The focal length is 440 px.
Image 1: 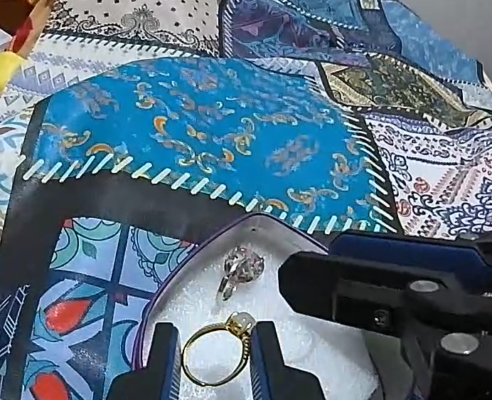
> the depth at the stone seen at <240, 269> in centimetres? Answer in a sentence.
The camera is separated from the stone seen at <240, 269> by 17.2cm.
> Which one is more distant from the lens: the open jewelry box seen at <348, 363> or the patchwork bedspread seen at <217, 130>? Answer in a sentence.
Between the open jewelry box seen at <348, 363> and the patchwork bedspread seen at <217, 130>, the greater distance from the camera belongs to the patchwork bedspread.
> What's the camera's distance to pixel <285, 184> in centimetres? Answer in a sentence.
The camera depth at pixel <285, 184> is 26.5cm.
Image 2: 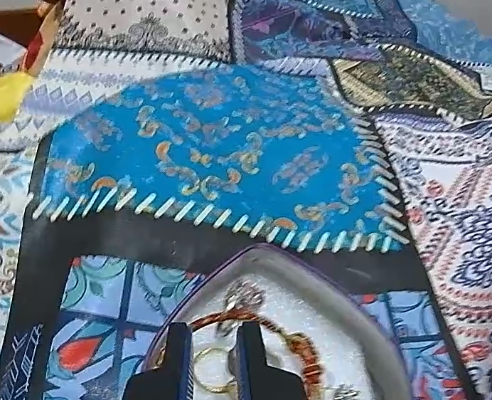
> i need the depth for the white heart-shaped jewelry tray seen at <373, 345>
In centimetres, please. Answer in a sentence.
The white heart-shaped jewelry tray seen at <373, 345> appears at a camera distance of 16.7cm.
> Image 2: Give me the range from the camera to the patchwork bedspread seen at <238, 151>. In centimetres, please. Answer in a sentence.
The camera is separated from the patchwork bedspread seen at <238, 151> by 28.1cm.
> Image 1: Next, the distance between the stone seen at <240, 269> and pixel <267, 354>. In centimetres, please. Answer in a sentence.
distance from the stone seen at <240, 269> to pixel <267, 354> is roughly 7.1cm
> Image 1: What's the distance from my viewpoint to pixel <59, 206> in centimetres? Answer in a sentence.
The distance between the lens and pixel <59, 206> is 19.3cm.
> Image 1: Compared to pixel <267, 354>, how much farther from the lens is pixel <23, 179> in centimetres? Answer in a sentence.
How much farther pixel <23, 179> is than pixel <267, 354> from the camera: 10.1cm.
